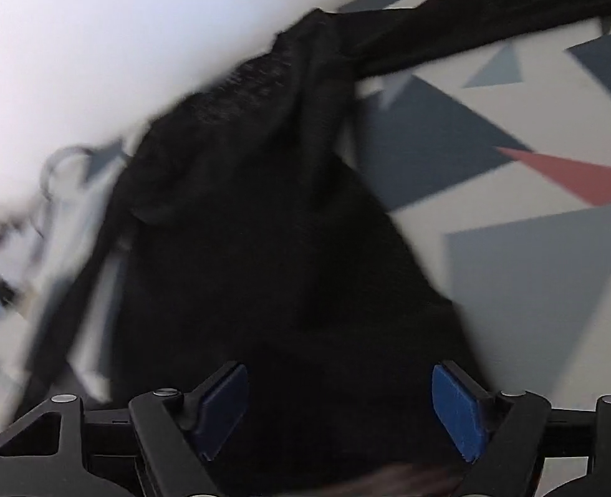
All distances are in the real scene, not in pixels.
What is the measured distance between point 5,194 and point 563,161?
906 millimetres

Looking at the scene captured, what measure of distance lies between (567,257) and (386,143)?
0.163 meters

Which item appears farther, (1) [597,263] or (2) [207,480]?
(1) [597,263]

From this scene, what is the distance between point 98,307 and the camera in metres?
0.427

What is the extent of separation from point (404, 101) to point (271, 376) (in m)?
0.227

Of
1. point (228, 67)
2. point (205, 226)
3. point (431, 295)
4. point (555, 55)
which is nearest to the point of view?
point (431, 295)

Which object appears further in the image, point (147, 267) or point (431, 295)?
point (147, 267)

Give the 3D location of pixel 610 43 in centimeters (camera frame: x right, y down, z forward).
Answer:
(21.8, -15.2, 26.0)

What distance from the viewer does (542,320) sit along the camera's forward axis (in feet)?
0.638

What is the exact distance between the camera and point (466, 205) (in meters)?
0.257

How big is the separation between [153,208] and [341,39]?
244 mm

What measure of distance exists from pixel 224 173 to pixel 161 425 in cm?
31.5

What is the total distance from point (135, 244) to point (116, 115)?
346mm

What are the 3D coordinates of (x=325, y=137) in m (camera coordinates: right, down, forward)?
(0.014, -0.078, 0.323)

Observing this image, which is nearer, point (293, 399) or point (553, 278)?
point (553, 278)

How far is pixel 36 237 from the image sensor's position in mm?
705

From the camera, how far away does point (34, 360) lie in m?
0.432

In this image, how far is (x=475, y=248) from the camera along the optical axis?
0.780 feet

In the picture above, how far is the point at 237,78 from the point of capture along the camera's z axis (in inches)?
20.66

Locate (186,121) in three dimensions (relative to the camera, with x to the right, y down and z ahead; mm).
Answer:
(-142, -149, 523)

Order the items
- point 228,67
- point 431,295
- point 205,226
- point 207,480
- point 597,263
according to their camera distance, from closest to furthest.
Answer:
1. point 207,480
2. point 597,263
3. point 431,295
4. point 205,226
5. point 228,67

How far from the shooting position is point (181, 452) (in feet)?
0.235

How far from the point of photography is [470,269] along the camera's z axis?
0.232 meters
